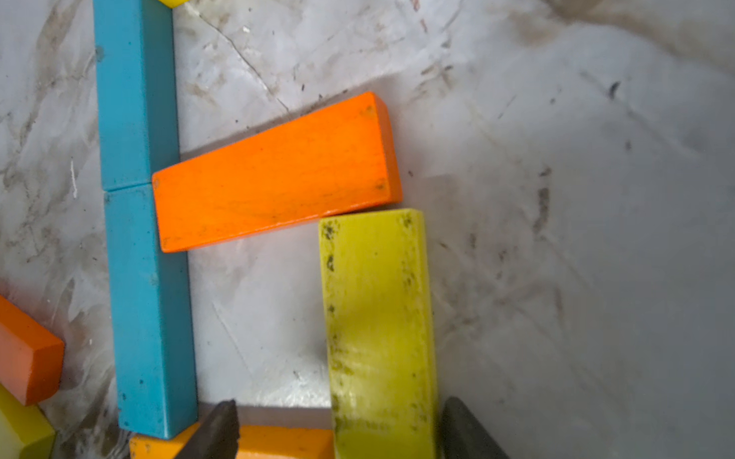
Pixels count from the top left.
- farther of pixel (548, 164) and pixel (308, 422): pixel (308, 422)
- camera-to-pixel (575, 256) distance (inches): 3.5
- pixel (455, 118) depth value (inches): 3.8
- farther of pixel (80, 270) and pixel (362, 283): pixel (80, 270)
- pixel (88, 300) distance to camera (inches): 6.1
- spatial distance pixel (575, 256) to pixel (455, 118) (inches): 1.8
